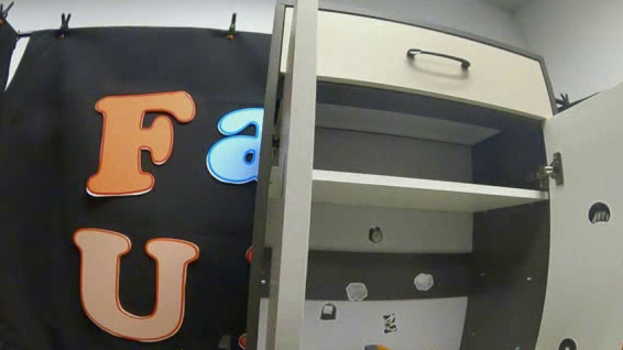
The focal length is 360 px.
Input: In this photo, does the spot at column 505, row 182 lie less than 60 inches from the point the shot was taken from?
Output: Yes.
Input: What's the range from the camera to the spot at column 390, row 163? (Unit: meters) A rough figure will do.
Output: 0.78 meters.
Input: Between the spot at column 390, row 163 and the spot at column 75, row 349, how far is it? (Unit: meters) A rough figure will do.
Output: 0.96 meters.
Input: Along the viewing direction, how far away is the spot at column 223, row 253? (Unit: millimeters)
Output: 810 millimeters.
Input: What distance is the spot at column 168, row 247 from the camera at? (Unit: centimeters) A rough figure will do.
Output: 77 centimeters.
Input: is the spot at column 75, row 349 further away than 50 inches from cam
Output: No.
